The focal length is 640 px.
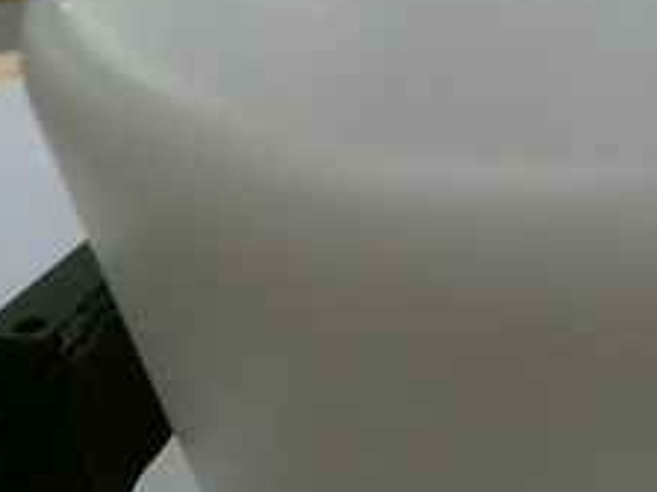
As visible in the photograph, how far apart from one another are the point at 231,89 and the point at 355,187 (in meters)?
0.013

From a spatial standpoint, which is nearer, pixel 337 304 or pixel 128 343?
pixel 337 304

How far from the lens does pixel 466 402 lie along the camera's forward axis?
0.158 ft

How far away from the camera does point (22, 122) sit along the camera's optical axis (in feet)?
1.176

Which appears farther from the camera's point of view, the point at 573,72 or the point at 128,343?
the point at 128,343

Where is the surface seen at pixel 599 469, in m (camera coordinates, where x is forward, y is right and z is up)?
(0.051, 0.022, -0.018)

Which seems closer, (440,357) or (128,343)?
(440,357)

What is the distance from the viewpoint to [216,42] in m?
0.051

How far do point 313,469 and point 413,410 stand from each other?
0.016 metres

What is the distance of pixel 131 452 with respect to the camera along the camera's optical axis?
8.4 centimetres

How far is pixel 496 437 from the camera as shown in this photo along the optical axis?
5.0 centimetres

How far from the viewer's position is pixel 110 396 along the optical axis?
0.256ft

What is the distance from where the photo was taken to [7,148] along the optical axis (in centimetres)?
33.7

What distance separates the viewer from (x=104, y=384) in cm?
7.7

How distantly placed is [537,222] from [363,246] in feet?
0.038

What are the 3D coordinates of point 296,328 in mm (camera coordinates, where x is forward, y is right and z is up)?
(50, -2, -6)

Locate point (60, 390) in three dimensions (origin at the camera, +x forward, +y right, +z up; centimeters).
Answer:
(7.2, -2.8, -1.5)

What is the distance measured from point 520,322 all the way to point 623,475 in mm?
20

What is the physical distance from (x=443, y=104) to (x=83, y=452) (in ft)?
0.187

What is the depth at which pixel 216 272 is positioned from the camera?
51 millimetres

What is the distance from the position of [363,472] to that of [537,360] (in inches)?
0.86
